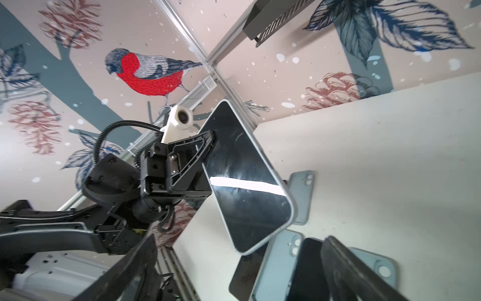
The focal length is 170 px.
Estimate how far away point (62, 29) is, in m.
0.584
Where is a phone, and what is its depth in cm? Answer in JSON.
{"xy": [249, 189], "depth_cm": 15.6}
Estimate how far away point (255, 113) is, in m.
0.957
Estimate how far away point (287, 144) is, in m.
0.655
